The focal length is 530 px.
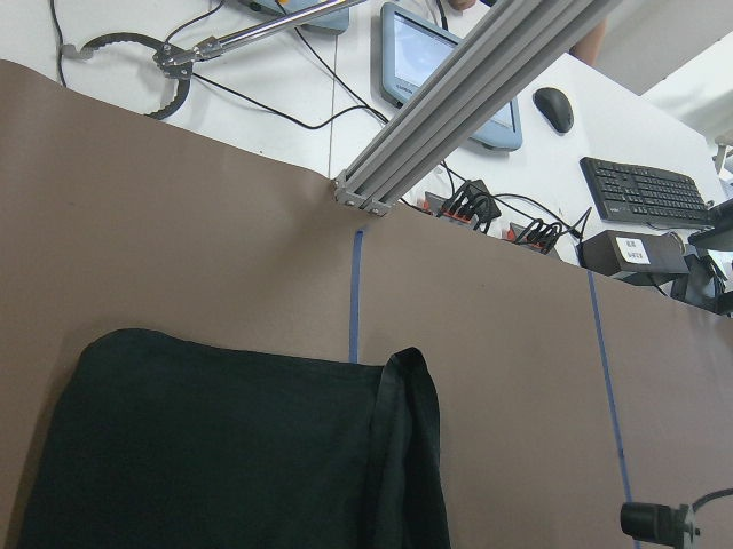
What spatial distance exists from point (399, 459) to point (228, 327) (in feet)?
0.650

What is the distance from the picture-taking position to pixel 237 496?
428 mm

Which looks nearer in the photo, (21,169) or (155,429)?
(155,429)

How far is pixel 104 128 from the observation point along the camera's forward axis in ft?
1.631

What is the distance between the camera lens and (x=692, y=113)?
2230 millimetres

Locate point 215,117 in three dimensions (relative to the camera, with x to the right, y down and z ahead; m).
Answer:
(-0.199, -0.212, 0.703)

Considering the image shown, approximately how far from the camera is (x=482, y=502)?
1.820 feet

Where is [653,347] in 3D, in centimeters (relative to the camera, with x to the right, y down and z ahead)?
(44.2, 10.8, 82.2)

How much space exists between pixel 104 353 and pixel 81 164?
0.588ft

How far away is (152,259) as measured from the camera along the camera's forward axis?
18.68 inches

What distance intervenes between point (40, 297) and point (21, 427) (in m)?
0.099

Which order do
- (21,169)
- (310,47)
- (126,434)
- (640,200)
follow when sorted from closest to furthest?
(126,434)
(21,169)
(310,47)
(640,200)

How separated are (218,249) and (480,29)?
301mm

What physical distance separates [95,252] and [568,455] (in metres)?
0.563

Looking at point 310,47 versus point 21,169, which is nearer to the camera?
point 21,169

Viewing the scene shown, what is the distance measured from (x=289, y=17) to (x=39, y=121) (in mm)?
397

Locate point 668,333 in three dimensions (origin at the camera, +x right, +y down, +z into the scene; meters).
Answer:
(0.486, 0.090, 0.858)

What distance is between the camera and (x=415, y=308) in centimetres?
60.7

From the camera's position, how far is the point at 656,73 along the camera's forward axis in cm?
206.5

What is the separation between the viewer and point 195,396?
43.8 cm

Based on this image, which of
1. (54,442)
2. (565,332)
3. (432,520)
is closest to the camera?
(54,442)

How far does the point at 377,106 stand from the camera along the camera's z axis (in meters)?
0.870

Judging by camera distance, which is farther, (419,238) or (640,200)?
(640,200)
